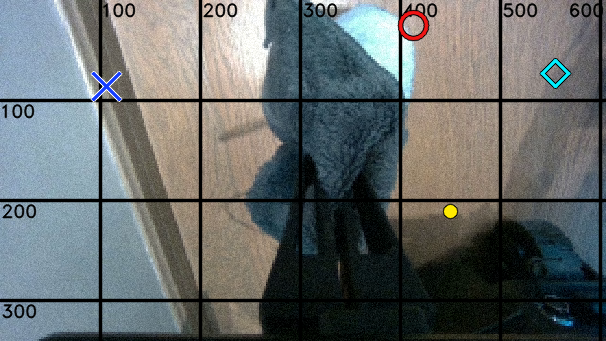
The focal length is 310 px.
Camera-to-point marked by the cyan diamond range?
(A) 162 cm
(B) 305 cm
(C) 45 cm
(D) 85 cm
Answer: C
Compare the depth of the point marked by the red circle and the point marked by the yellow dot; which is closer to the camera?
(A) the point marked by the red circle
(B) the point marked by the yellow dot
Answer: A
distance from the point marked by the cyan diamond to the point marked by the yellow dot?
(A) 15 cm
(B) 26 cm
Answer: B
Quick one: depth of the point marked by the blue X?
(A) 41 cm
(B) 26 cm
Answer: A
